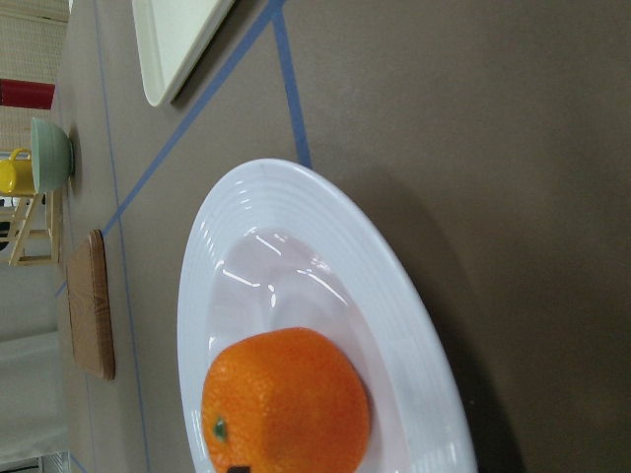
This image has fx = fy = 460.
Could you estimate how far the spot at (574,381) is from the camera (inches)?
The camera is 5.0in from the spot at (574,381).
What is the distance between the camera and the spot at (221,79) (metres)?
Estimated at 0.303m.
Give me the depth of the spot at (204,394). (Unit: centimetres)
It's roughly 19.1cm from the lens.
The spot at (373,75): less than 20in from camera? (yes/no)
Yes
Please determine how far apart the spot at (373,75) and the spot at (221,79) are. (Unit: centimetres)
~15.0cm
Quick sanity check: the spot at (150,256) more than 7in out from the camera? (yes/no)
Yes
